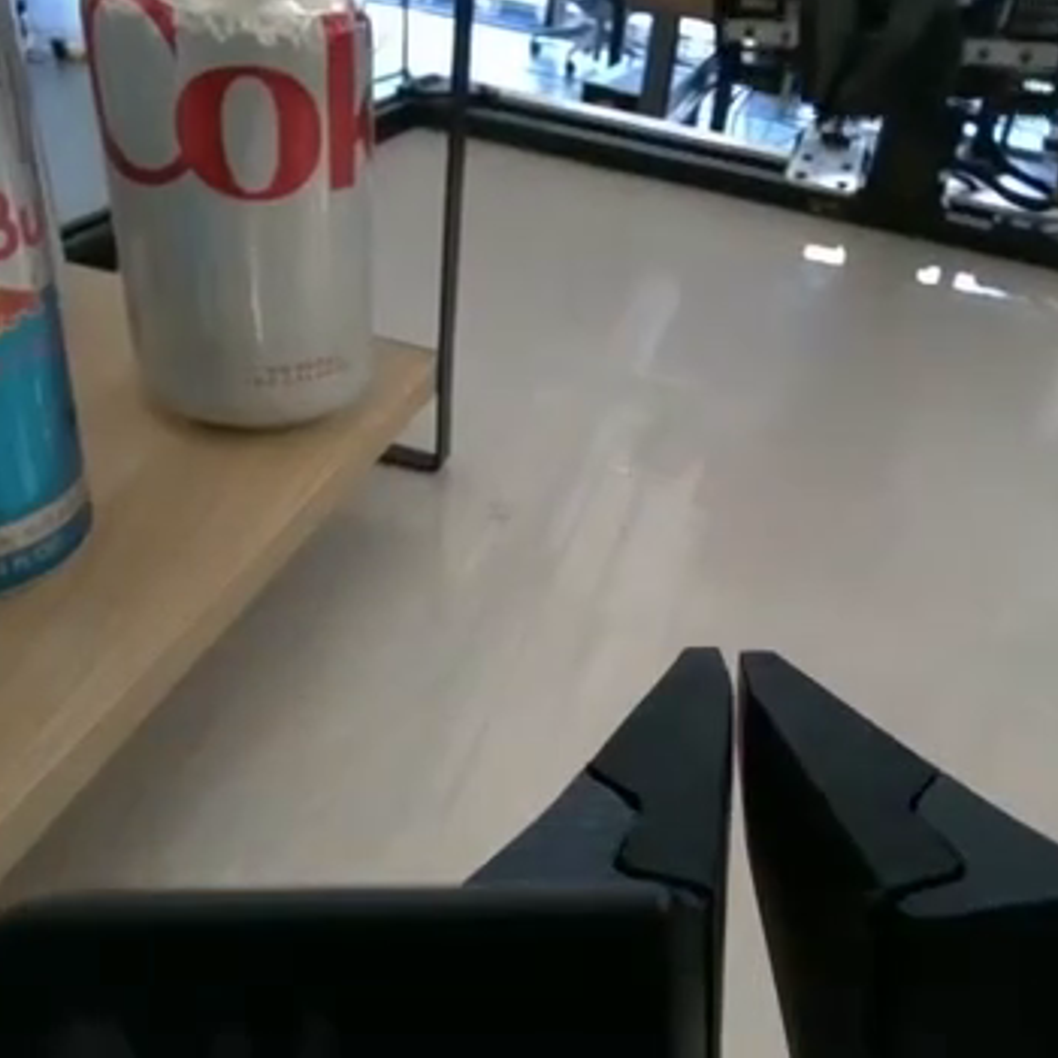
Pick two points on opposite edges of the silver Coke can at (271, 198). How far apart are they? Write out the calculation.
True span ≈ 6.1 cm
Edge pixels: (109, 200), (366, 197)
Span in pixels = √((366 - 109)² + (200 - 197)²) = 257 px
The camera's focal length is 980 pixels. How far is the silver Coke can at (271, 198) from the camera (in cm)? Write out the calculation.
Depth = focal length · true span / span in pixels = 980 · 6.1 / 257 = 23.3 cm
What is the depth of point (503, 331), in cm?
46.5
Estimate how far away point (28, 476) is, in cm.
20.1
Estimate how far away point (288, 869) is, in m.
0.213
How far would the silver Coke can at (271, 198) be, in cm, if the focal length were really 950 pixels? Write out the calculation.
Depth = focal length · true span / span in pixels = 950 · 6.1 / 257 = 22.5 cm
